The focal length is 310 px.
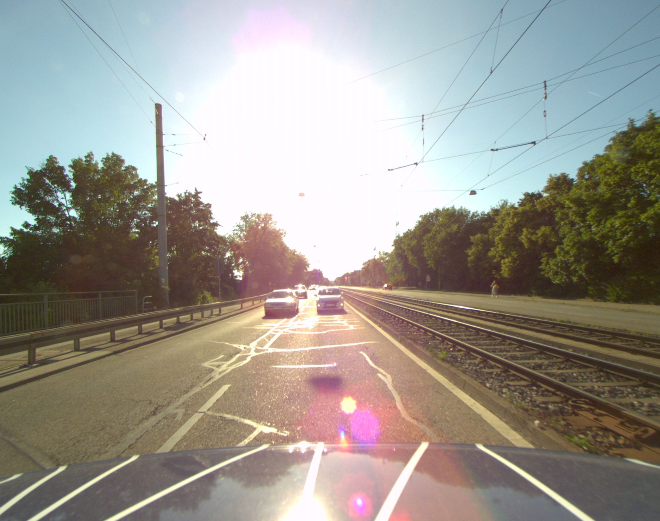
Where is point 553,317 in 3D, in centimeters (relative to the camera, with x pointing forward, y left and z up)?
(1628, -1171, -305)

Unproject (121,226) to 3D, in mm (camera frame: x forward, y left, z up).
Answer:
(21461, 14600, 2337)

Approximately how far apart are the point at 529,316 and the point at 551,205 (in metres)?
23.5

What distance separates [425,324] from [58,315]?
14.9 metres

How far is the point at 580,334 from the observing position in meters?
10.2

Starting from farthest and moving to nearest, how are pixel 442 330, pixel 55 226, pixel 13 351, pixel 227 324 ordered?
1. pixel 55 226
2. pixel 227 324
3. pixel 442 330
4. pixel 13 351

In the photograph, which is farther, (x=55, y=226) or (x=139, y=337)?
(x=55, y=226)

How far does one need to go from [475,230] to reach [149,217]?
2073 inches

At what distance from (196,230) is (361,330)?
21.5 m

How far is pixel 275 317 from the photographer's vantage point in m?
16.7

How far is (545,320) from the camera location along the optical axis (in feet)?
48.7

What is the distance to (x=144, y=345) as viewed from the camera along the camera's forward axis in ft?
28.1

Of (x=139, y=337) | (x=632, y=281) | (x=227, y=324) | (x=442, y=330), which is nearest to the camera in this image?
(x=139, y=337)

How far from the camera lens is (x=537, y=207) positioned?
129 ft

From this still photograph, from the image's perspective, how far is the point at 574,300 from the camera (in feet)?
88.7

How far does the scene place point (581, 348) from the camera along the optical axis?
27.1 ft

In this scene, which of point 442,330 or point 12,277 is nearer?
point 442,330

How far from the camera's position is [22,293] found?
13.8 metres

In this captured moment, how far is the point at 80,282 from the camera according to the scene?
16.5 metres

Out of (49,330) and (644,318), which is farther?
(644,318)

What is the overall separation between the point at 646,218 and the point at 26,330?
31.8 meters

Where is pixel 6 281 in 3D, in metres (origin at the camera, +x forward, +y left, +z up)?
(13.74, 14.89, -1.00)

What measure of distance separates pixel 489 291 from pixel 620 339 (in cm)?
3748
